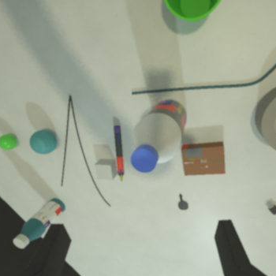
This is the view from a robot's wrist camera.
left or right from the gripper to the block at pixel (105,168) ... left
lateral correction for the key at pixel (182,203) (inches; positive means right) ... 3.0
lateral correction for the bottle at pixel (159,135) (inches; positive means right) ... 0.5
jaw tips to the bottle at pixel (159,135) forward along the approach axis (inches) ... 5.7
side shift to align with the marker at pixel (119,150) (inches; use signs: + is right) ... -2.7
